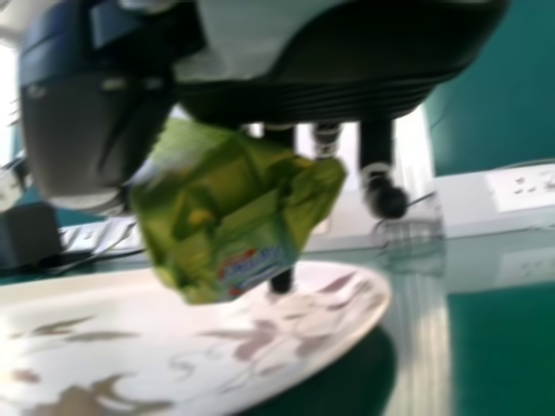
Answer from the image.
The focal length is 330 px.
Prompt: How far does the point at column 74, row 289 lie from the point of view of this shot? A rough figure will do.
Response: Approximately 24 cm.

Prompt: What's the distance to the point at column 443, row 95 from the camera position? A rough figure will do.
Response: Maybe 52 cm.

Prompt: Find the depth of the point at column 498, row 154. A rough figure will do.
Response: I'd estimate 49 cm.

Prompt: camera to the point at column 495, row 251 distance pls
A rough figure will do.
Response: Approximately 29 cm.

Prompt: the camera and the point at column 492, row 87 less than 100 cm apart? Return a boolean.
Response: true

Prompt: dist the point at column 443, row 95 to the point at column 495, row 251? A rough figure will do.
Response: About 35 cm apart.

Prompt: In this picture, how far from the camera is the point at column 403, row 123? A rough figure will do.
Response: The depth is 55 cm.

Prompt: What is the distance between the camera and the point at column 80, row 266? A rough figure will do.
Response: 50 cm from the camera.

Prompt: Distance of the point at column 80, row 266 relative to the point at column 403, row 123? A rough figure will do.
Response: The distance is about 63 cm.

